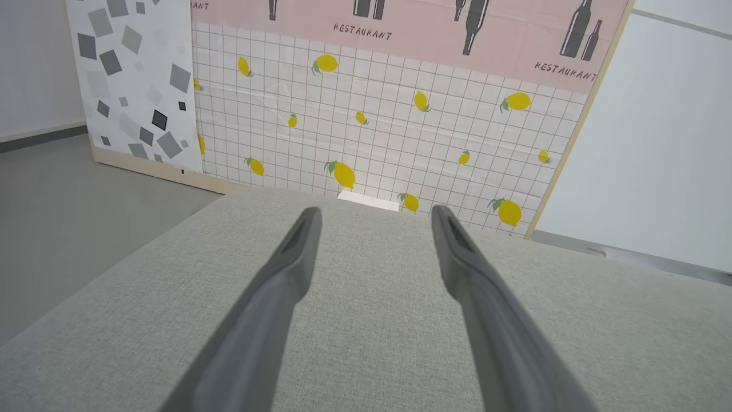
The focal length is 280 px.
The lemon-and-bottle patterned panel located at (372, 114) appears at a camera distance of 36.4in.
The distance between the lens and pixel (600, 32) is 28.7in.
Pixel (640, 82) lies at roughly 35.4in from the camera.
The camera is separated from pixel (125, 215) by 39.1in.
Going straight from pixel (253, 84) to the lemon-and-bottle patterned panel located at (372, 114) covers 16.5in.
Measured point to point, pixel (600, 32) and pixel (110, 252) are 61.5in apart.
